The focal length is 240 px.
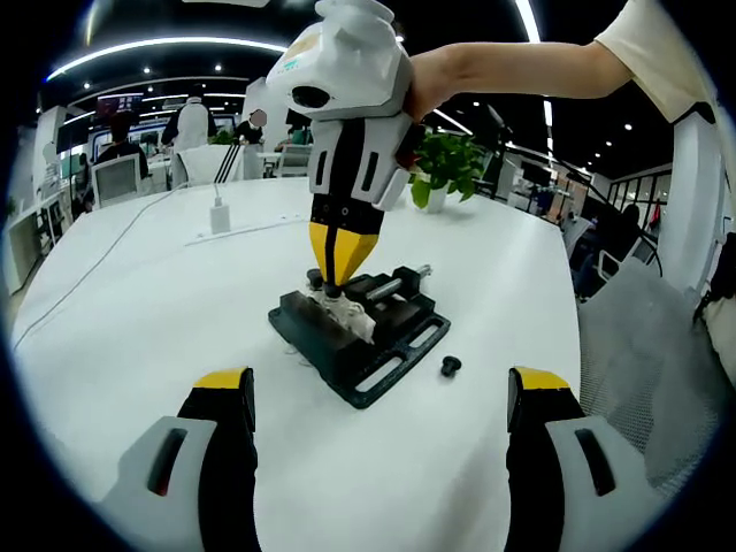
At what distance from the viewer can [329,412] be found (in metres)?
0.15

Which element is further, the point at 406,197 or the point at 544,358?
the point at 406,197

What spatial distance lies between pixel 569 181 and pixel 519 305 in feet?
19.83

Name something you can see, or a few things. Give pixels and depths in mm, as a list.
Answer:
- green plant [443, 161]: 676 mm

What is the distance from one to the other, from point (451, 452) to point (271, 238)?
1.358 ft

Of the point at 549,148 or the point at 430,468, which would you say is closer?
the point at 430,468

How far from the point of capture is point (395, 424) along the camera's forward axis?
0.496 ft

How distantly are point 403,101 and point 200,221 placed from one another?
51.7 centimetres

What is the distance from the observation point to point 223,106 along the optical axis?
4.10 metres

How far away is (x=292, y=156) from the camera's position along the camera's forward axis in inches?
106.66

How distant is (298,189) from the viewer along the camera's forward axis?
0.84 meters

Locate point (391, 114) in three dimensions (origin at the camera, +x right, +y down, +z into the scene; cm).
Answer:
(0.9, -9.6, 13.1)

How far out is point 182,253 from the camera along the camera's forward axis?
30.7cm

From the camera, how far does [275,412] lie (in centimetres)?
14.2

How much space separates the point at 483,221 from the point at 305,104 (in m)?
0.86

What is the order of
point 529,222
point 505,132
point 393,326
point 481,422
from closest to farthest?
point 481,422 → point 393,326 → point 529,222 → point 505,132

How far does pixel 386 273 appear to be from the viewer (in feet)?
1.19

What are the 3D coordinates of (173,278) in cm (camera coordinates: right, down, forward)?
(-27.6, 1.6, 24.5)
